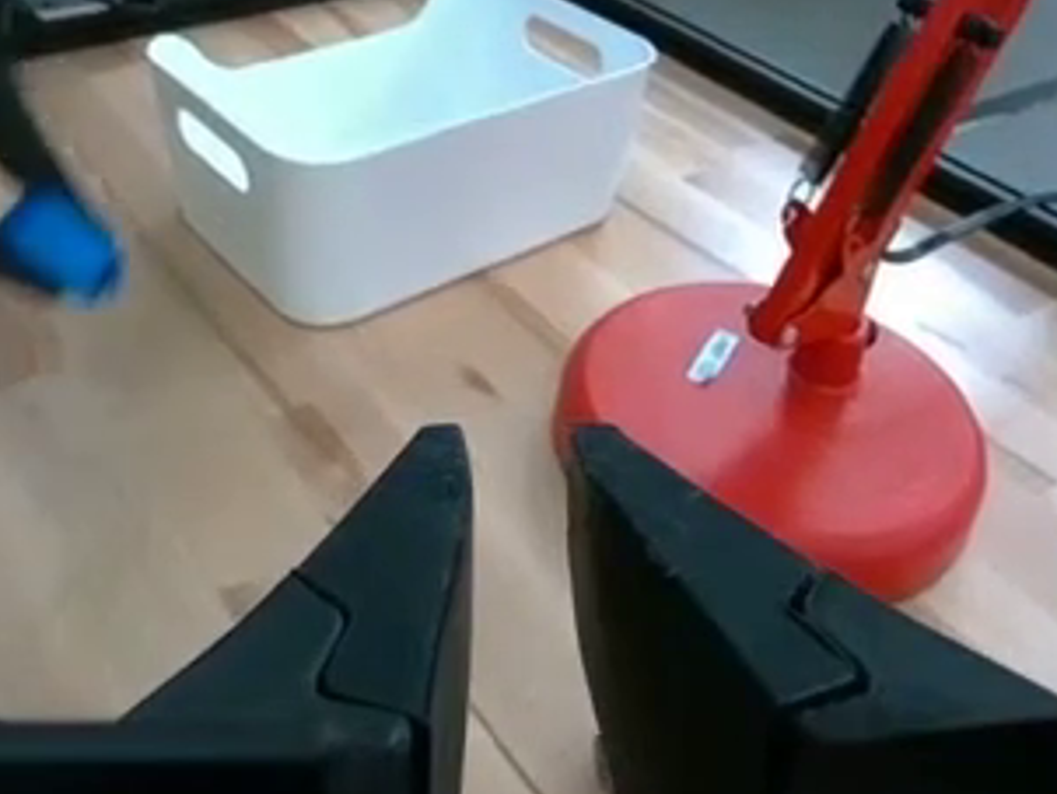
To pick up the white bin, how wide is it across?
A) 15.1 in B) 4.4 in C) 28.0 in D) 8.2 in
D)

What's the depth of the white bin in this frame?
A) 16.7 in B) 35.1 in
A)

